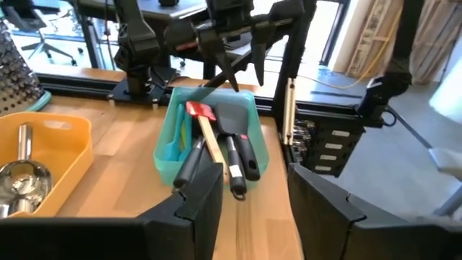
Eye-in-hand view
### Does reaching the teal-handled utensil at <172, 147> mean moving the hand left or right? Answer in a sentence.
Horizontally, the teal-handled utensil at <172, 147> is offset from the gripper to the left.

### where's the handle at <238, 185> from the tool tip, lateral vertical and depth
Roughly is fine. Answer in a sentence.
Using the gripper's own axes, the move from the fingertips to the handle at <238, 185> is 4 mm left, 103 mm down and 150 mm forward.

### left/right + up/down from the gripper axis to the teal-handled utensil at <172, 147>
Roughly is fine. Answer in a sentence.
The sideways and vertical offset from the gripper's axis to the teal-handled utensil at <172, 147> is 117 mm left and 108 mm down.

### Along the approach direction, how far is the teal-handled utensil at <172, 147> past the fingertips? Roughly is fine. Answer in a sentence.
In the pointing direction, the distance still to close between the jaws and the teal-handled utensil at <172, 147> is 276 mm.

